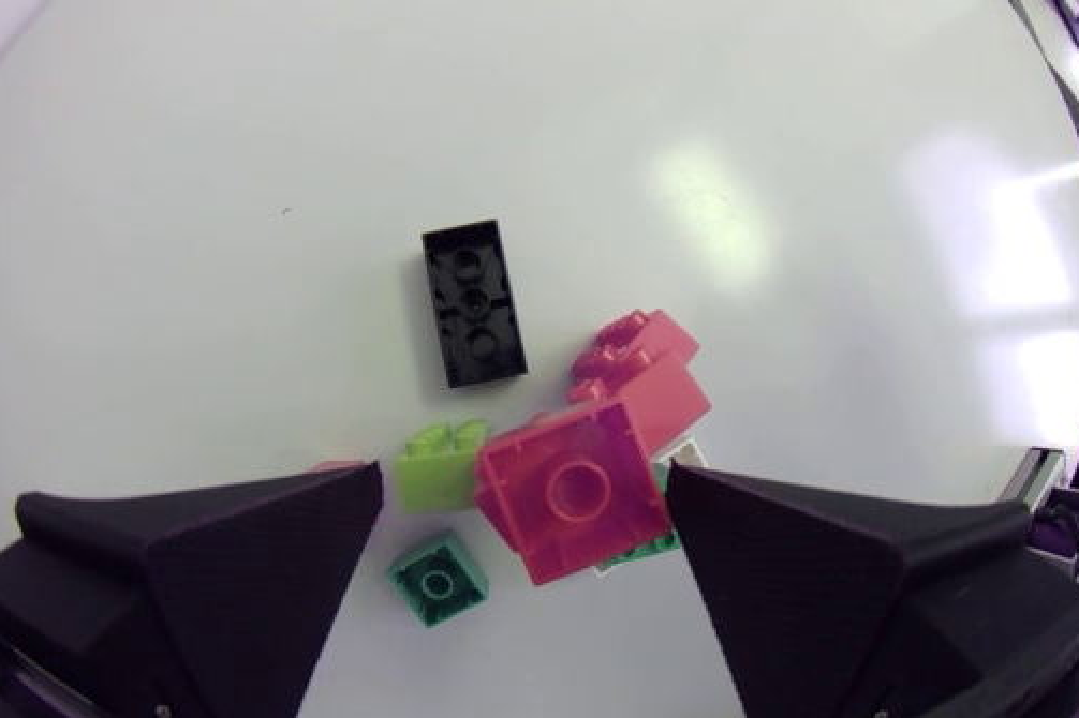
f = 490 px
Prompt: Would `dist(the black brick seen at (475, 305)) < dist(the red brick seen at (575, 491))` evaluate to true, with dist measured from the camera?
Response: no

Prompt: Is `depth(the red brick seen at (575, 491)) - depth(the light green brick seen at (436, 464))` negative or positive?
Response: negative

